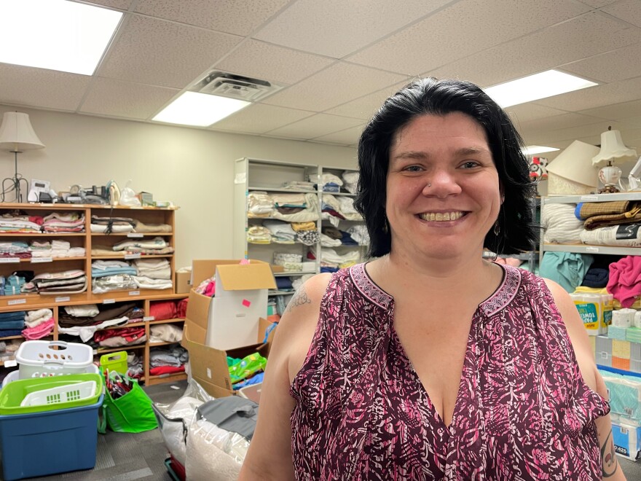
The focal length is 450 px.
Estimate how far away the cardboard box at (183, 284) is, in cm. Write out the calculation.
Edge pixels: (183, 272), (183, 294)
Real span ≈ 21.8 cm
Span in pixels = 294 − 272 = 22 px
Distance = focal length × real span / span in pixels = 450 × 21.8 / 22 = 445.9 cm
